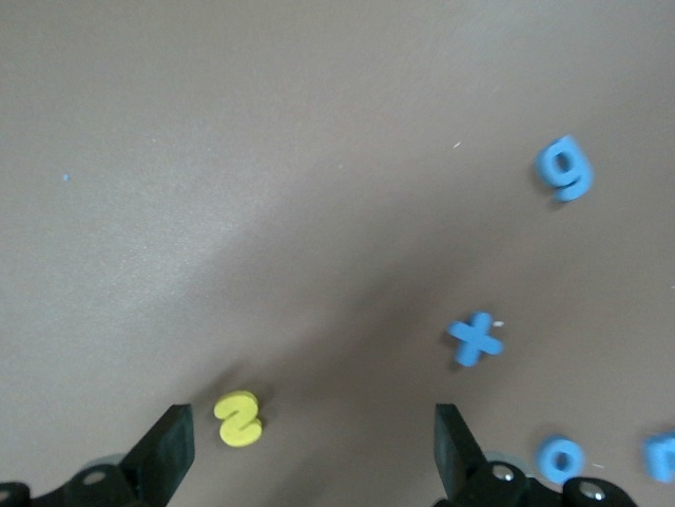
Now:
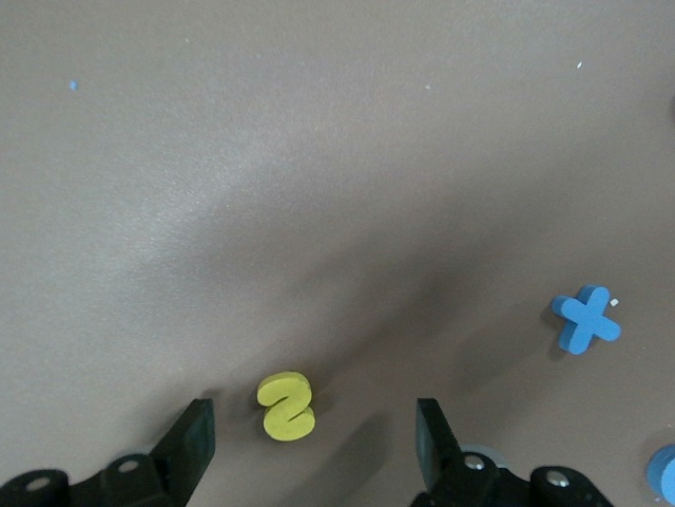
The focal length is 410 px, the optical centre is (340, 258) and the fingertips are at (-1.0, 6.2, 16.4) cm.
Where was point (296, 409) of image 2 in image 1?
[246, 421]
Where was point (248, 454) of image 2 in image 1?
[208, 458]
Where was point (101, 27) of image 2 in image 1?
[88, 134]
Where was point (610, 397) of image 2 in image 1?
[499, 399]
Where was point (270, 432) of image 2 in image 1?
[225, 439]
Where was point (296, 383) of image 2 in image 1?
[246, 400]
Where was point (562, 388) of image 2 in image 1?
[460, 394]
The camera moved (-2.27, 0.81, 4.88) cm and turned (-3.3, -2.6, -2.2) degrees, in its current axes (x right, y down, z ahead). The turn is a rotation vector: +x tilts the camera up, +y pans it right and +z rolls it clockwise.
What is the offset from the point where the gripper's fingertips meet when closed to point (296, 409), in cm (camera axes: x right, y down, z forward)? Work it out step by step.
Match in image 1: (246, 421)
Lens distortion: small
Without the rotation = (246, 421) rotated by (3.3, 2.6, 2.2) degrees = (262, 390)
Parallax in x = 262 - 296 = -34 px
Pixels from centre = 262 - 340 = -78 px
Depth = (focal length * move right - pixels from centre * move ahead) / parallax = (410 * (-2.27) - (-78) * 4.88) / (-34) = (-930.7 - (-380.64)) / (-34) = -550.06 / (-34) = 16.2 cm
Right of the camera = (x - centre x) * depth / focal length = (296 - 340) * 16.2 / 410 = -1.7 cm
Down from the camera = (y - centre y) * depth / focal length = (409 - 258) * 16.2 / 410 = 6.0 cm
Offset = (right, down, depth) - fingertips = (-1.7, 6.0, 16.2) - (-1.0, 6.2, 16.4) = (-0.7, -0.2, -0.2) cm
Is that point where the fingertips would close? yes
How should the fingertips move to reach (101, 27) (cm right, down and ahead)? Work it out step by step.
Match in image 1: (88, 134)
Lens distortion: small
Without the rotation = (88, 134) rotated by (3.3, 2.6, 2.2) degrees = (114, 102)
Parallax in y = 102 - 27 = 75 px
Pixels from centre = 102 - 258 = -156 px
Depth = (focal length * move down - pixels from centre * move ahead) / parallax = (410 * 0.81 - (-156) * 4.88) / 75 = (332.1 - (-761.28)) / 75 = 1093.38 / 75 = 14.6 cm
Right of the camera ~ -8.7 cm
Down from the camera ~ -8.3 cm
Offset = (right, down, depth) - fingertips = (-8.7, -8.3, 14.6) - (-1.0, 6.2, 16.4) = (-7.7, -14.5, -1.8) cm
Is that point where the fingertips would close? no
